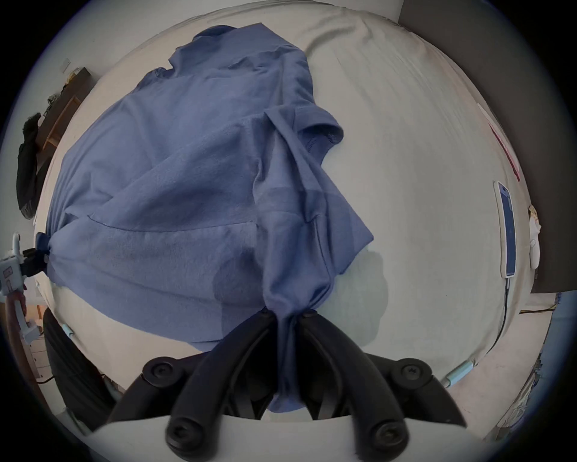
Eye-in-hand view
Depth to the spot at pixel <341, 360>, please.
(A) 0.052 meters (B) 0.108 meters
A

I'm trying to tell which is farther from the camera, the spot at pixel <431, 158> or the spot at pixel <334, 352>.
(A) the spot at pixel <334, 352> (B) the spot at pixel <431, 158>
B

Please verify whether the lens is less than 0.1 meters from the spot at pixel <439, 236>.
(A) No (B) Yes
A

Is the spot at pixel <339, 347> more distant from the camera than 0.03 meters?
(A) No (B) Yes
B

